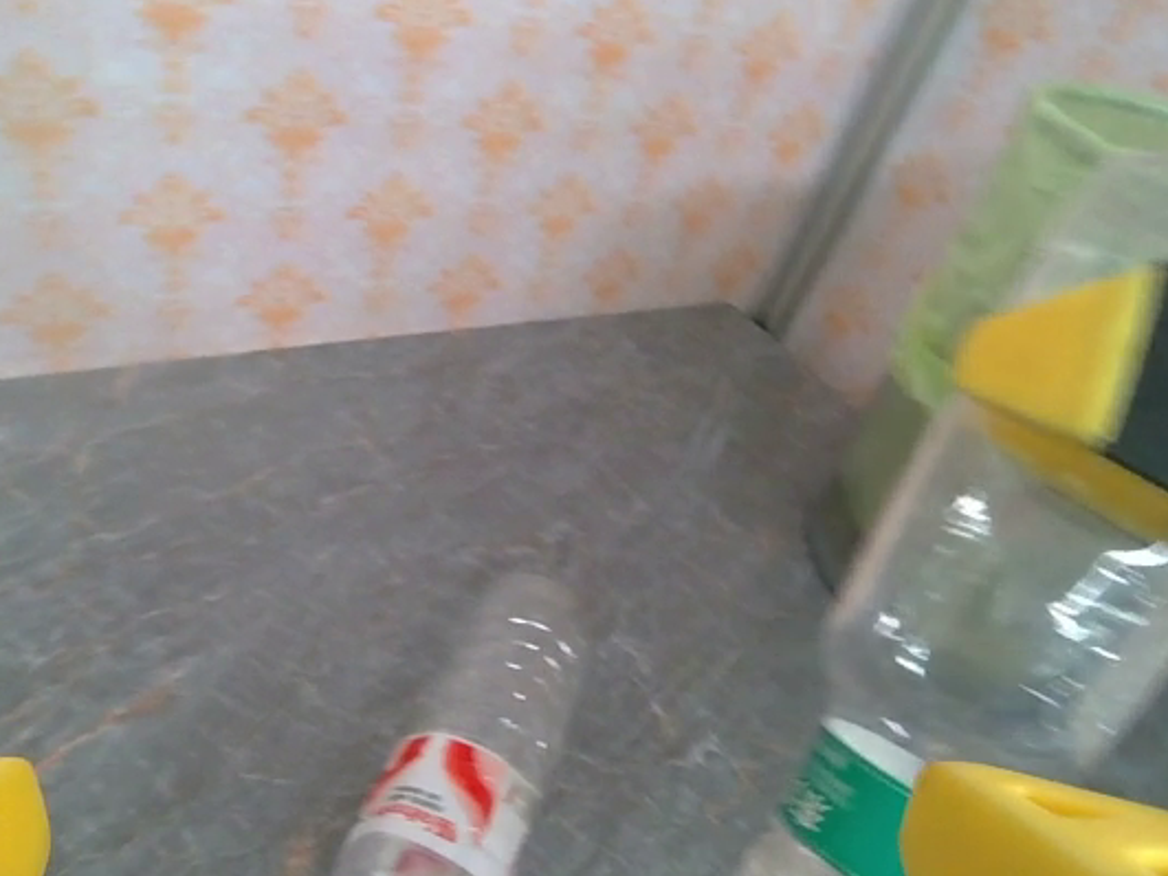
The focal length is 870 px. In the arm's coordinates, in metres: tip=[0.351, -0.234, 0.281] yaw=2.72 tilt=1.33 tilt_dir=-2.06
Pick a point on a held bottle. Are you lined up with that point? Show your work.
Held bottle: at (935, 657)
Going straight down, the gripper lands: below the image
Offset right in the image ≈ 0.115 m
Offset up in the image ≈ 0.071 m
Image right, in the arm's axes = (cos(yaw), sin(yaw)) = (cos(2.72), sin(2.72)) = (-0.912, 0.409)
Image up, in the arm's axes = (-sin(yaw), cos(yaw)) = (-0.409, -0.912)
Move = offset right × image right + offset up × image up = 0.115 × (-0.912, 0.409) + 0.071 × (-0.409, -0.912) = (-0.134, -0.018) m
Target = tip + move = (0.351, -0.234) + (-0.134, -0.018) = (0.217, -0.252) m
Distance to move = √((-0.134)² + (-0.018)²) = 0.135 m
Lined up (within 0.02 m)? 0.135 ≥ 0.02, so no
